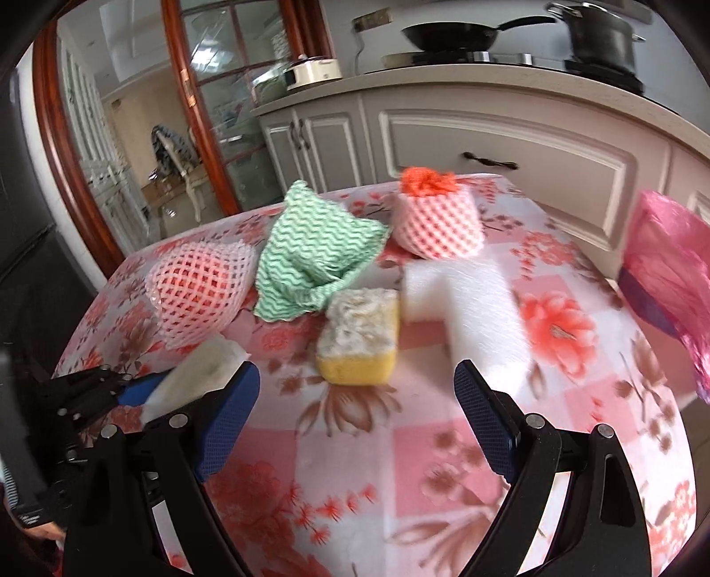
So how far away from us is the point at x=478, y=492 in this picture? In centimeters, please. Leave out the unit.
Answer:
11
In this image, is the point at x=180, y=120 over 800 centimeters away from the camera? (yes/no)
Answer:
no
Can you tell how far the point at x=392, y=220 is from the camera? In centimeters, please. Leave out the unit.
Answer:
26
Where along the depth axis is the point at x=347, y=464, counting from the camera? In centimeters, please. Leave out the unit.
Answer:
14
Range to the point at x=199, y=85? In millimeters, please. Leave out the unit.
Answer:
928
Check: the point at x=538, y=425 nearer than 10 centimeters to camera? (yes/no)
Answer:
yes
